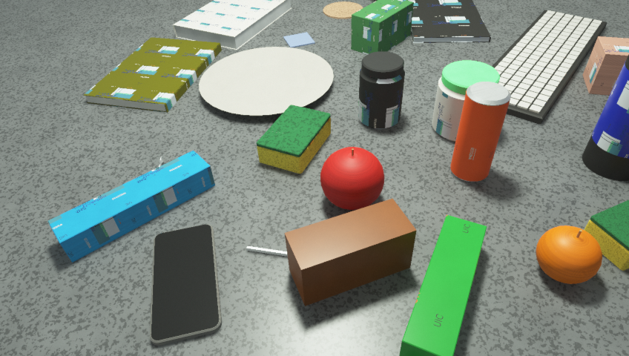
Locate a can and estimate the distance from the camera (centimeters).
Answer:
(479,130), 56.9 centimeters

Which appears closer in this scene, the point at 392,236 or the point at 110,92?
the point at 392,236

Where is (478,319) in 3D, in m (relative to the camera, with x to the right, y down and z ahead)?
(0.174, 0.150, 0.476)

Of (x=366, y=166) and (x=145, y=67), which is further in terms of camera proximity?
(x=145, y=67)

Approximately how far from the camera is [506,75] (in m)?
0.81

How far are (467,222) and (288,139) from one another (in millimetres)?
279

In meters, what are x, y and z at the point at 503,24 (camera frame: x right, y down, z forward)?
(0.422, -0.343, 1.004)

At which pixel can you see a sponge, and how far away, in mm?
(294, 139), 660 mm

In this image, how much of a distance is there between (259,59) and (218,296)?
55.2 centimetres

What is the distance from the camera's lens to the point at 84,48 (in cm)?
100.4

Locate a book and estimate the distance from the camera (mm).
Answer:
(154,75), 864 mm

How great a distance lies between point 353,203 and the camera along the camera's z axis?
0.56 m

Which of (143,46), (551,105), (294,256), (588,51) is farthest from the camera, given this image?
(143,46)

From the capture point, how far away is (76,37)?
1.05 m

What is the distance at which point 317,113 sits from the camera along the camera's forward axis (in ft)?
2.32

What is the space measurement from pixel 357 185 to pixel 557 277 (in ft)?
0.79

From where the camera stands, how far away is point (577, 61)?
84.0cm

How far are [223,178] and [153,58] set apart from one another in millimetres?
403

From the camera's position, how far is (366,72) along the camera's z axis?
67.6cm

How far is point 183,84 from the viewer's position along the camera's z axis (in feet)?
2.74
